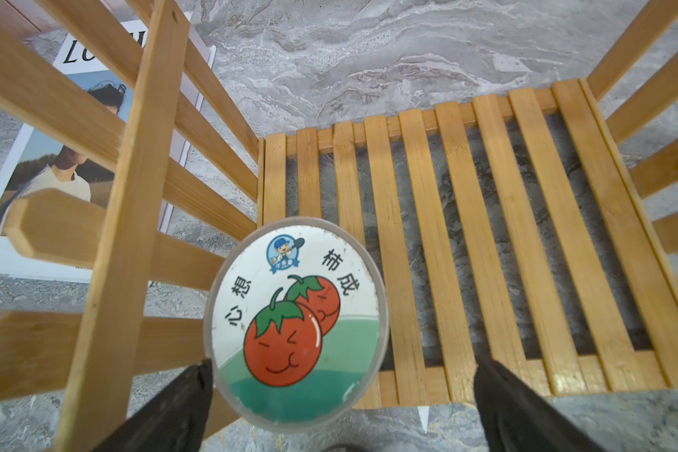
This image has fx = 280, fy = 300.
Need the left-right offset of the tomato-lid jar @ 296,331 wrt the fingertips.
Around 2.0 cm to the left.
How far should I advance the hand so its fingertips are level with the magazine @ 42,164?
The magazine @ 42,164 is 19.6 cm ahead.
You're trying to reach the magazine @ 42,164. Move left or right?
Confirmed: left.
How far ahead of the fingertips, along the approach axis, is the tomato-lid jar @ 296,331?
Roughly 2.1 cm.
